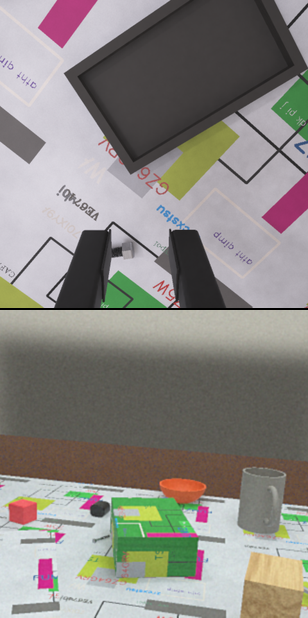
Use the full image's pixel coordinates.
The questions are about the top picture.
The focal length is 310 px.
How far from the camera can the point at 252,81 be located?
0.216m

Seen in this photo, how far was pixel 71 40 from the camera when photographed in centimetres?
21.2

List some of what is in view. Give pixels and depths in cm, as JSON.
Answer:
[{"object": "tray", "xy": [183, 73], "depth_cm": 21.4}, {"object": "bolt", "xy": [124, 251], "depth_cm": 23.5}]

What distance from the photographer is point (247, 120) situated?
225mm

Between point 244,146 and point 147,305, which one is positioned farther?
point 147,305

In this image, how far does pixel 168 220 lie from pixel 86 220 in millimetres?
65

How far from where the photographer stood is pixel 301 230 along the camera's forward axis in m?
0.245

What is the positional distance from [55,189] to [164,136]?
0.095 metres

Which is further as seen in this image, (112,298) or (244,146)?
(112,298)

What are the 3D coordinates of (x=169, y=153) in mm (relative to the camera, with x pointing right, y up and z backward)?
(12, 0, -231)

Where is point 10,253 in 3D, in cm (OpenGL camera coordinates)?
(-12.0, -8.3, -25.0)

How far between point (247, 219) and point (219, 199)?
28 mm

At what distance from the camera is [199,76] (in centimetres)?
21.5

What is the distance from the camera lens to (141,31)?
19.9 cm

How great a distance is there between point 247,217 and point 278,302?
0.082 m

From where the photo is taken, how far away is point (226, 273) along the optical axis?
0.253 m

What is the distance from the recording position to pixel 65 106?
8.76 inches
